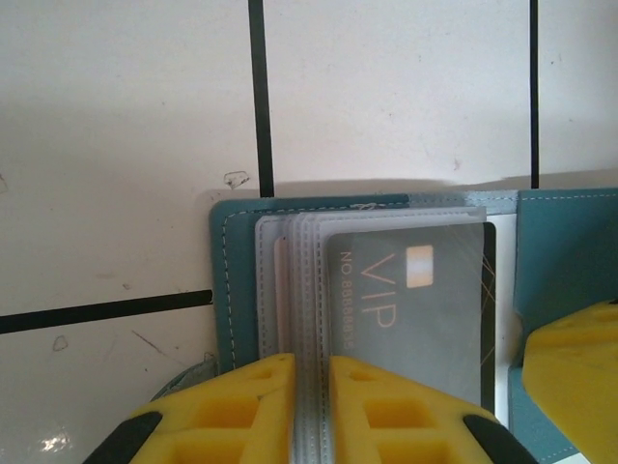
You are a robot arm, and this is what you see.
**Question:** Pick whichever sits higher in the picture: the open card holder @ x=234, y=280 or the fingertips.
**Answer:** The open card holder @ x=234, y=280.

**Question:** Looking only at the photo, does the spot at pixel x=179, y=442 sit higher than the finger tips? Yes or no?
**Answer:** No.

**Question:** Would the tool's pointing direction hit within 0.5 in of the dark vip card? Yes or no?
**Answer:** No.

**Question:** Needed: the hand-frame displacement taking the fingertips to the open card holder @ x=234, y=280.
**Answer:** Left 0.8 in / up 0.7 in / forward 0.6 in.

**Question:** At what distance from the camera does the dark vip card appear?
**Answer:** 4.0 in.

